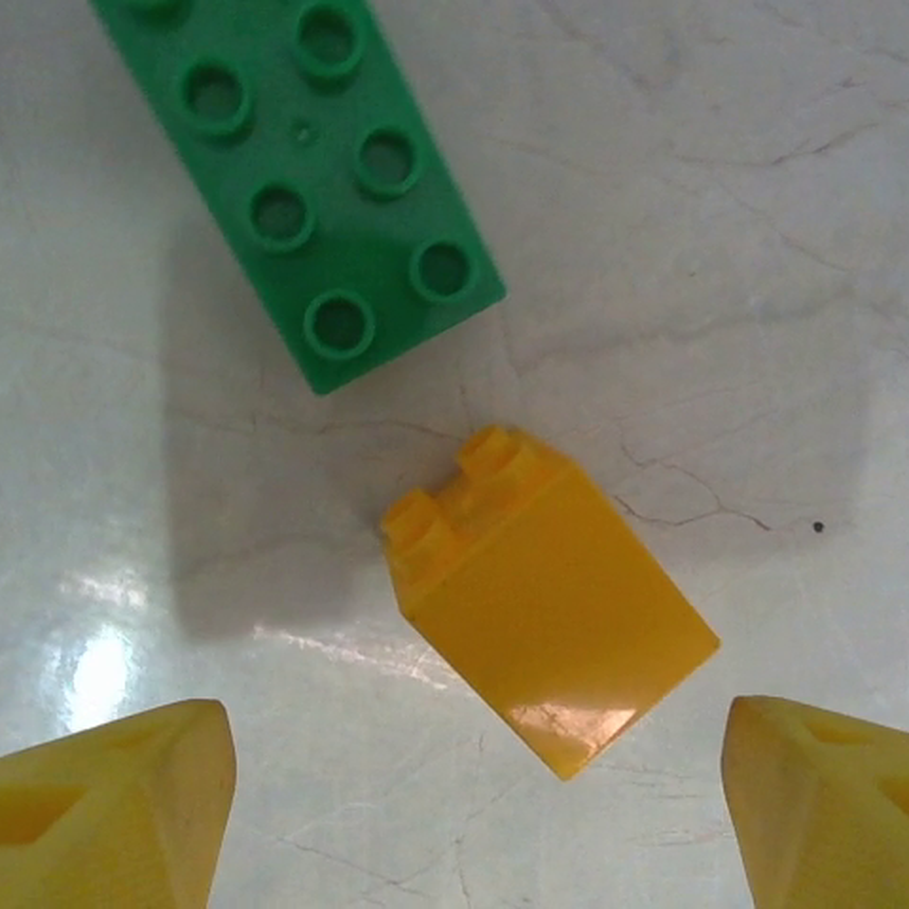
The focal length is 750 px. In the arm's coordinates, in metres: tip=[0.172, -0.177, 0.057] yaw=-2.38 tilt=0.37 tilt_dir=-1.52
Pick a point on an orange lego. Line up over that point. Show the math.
Orange lego: at (525, 578)
Where the gripper would land: (456, 696)
Error right in the image ≈ 0.010 m
Error up in the image ≈ 0.017 m
Image right, in the arm's axes = (cos(yaw), sin(yaw)) = (cos(-2.38), sin(-2.38)) = (-0.724, -0.690)
Image up, in the arm's axes = (-sin(yaw), cos(yaw)) = (0.690, -0.724)
Move = error right × image right + error up × image up = 0.010 × (-0.724, -0.690) + 0.017 × (0.690, -0.724) = (0.004, -0.019) m
Target = tip + move = (0.172, -0.177) + (0.004, -0.019) = (0.176, -0.196) m
Length of the move = √(0.004² + (-0.019)²) = 0.019 m
Lined up before moving (within 0.02 m)? 0.019 < 0.02, so yes
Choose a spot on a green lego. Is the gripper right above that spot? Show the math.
Green lego: at (285, 105)
Where the gripper would land: (456, 696)
Error right in the image ≈ -0.019 m
Error up in the image ≈ 0.079 m
Image right, in the arm's axes = (cos(yaw), sin(yaw)) = (cos(-2.38), sin(-2.38)) = (-0.724, -0.690)
Image up, in the arm's axes = (-sin(yaw), cos(yaw)) = (0.690, -0.724)
Move = error right × image right + error up × image up = -0.019 × (-0.724, -0.690) + 0.079 × (0.690, -0.724) = (0.068, -0.044) m
Target = tip + move = (0.172, -0.177) + (0.068, -0.044) = (0.240, -0.221) m
Length of the move = √(0.068² + (-0.044)²) = 0.081 m
Lined up (within 0.02 m)? 0.081 ≥ 0.02, so no
